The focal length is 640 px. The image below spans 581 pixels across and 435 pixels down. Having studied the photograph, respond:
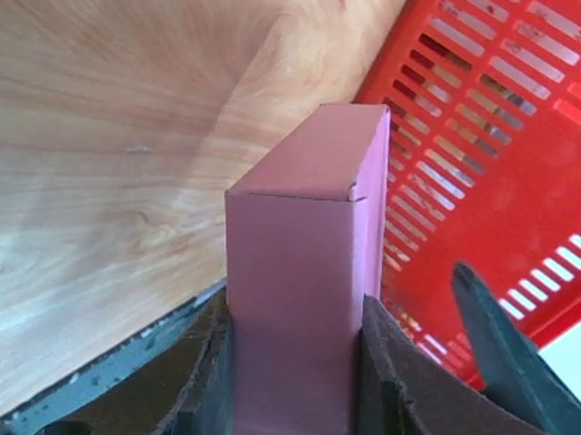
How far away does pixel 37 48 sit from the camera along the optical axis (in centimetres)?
11.9

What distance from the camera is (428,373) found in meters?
0.092

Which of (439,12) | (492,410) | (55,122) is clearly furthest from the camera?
(439,12)

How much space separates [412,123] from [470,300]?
295mm

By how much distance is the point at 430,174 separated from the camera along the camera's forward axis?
1.599 ft

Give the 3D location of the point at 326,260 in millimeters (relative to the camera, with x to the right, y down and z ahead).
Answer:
(6, 8, 114)

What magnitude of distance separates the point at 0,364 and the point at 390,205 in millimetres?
372

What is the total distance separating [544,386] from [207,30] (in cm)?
14.2

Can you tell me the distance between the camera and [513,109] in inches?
16.41

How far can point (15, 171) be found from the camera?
139mm

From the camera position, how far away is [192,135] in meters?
0.227

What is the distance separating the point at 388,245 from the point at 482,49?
195 mm

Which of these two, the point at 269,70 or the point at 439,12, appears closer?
the point at 269,70

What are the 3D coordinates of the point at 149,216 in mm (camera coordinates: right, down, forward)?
(-53, -1, 243)

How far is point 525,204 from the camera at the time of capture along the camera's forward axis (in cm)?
44.5

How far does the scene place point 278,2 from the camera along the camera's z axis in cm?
21.7

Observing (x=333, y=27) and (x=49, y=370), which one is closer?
(x=49, y=370)

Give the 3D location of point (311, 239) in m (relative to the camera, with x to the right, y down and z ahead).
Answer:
(0.004, 0.004, 0.113)

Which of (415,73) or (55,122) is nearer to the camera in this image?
(55,122)

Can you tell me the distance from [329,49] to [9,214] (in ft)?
0.702

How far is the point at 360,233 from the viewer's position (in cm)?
11.4

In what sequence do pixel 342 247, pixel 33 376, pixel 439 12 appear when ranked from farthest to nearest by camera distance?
pixel 439 12 → pixel 33 376 → pixel 342 247

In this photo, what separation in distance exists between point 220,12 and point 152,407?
13.1 centimetres
